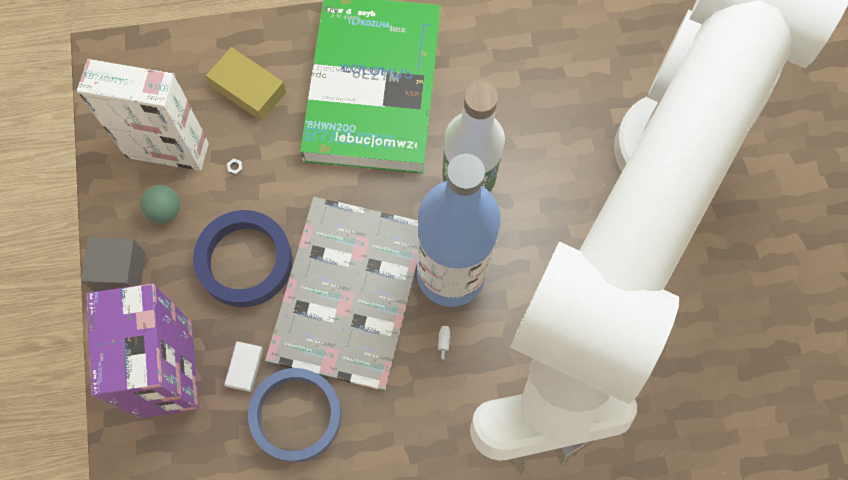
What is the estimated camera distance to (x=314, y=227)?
104.5 cm

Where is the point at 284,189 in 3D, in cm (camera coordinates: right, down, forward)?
(-15.8, -5.7, 106.9)

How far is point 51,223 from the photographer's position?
201.4cm

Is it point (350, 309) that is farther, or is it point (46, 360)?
point (46, 360)

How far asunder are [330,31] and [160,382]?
1.531 feet

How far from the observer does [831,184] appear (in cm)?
107.9

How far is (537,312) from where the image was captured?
687 millimetres

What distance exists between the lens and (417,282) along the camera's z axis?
103.8 centimetres

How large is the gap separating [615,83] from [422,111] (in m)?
0.237

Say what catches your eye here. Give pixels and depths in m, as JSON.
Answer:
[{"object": "book", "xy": [372, 85], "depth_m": 1.076}, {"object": "block", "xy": [246, 83], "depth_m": 1.080}]

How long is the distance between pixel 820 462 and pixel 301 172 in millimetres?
641

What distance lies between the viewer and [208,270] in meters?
1.014

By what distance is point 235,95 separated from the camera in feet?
3.527

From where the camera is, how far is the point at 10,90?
2.108m

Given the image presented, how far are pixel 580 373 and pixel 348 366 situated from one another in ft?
1.172

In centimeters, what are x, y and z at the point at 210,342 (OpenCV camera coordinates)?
(-23.0, 11.0, 101.5)

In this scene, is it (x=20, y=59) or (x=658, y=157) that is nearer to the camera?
(x=658, y=157)

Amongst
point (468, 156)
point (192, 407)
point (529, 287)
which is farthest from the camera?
point (529, 287)
